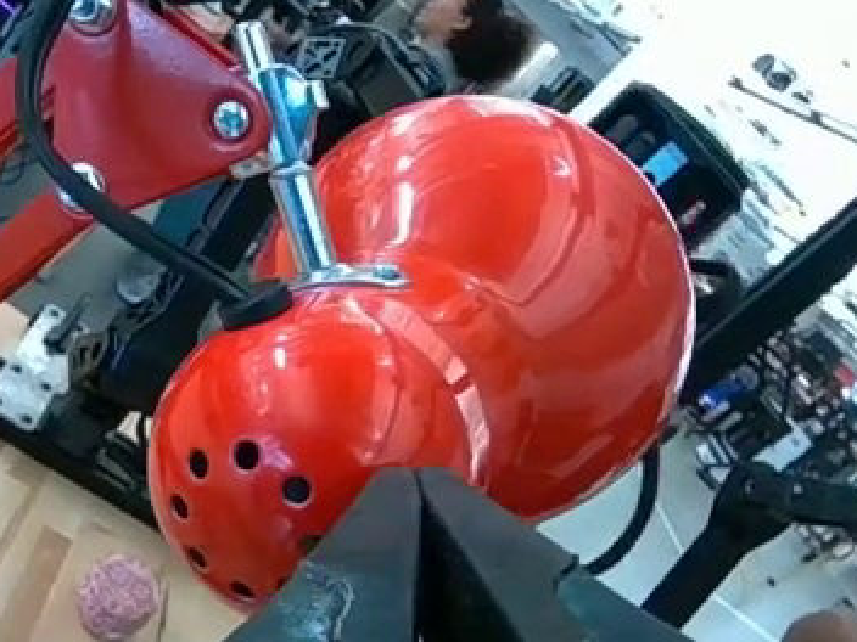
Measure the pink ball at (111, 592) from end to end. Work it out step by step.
True span ≈ 5.9 cm
Edge pixels: (90, 571), (143, 624)
Span in pixels = √((143 − 90)² + (624 − 571)²) = 75 px
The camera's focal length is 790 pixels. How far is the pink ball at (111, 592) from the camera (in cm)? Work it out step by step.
Distance from the camera = focal length × true span / span in pixels = 790 × 5.9 / 75 = 62.1 cm
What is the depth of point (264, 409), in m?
0.130
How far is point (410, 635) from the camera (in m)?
0.062
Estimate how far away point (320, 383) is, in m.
0.131
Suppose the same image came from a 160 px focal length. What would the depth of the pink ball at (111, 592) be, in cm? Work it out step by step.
Distance from the camera = focal length × true span / span in pixels = 160 × 5.9 / 75 = 12.6 cm
